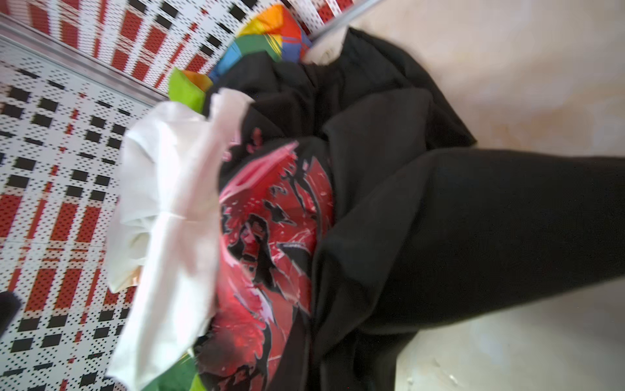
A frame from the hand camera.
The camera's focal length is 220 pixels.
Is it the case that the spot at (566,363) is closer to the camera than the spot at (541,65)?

Yes

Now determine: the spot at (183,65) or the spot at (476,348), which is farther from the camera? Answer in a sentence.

The spot at (183,65) is deeper.

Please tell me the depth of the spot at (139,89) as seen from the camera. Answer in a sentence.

The camera is 19.6 inches from the spot at (139,89).

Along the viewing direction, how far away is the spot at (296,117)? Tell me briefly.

6.6 inches, roughly.

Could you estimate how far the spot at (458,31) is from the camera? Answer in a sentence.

The spot at (458,31) sits about 6.4 inches away.

